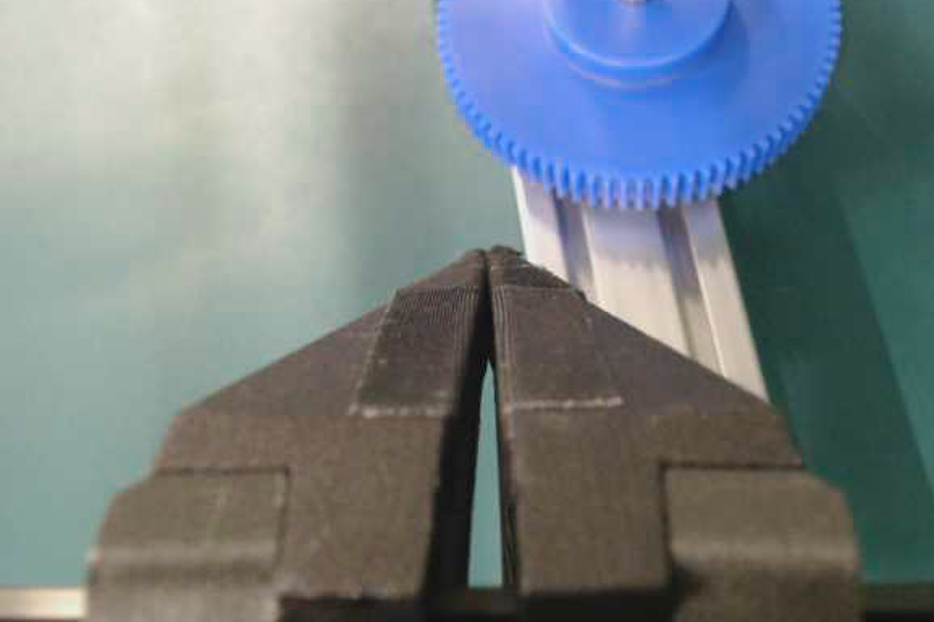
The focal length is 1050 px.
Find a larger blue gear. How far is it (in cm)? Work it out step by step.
Location: (663, 100)
Endpoints: (438, 35), (839, 35)
Size in the image = 839 - 438 = 401 px
Actual size ≈ 11.7 cm
Depth = focal length * actual size / size in the image = 1050 * 11.7 / 401 = 30.6 cm
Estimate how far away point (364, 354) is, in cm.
11.1
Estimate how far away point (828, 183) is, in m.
0.34
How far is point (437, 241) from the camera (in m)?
0.35
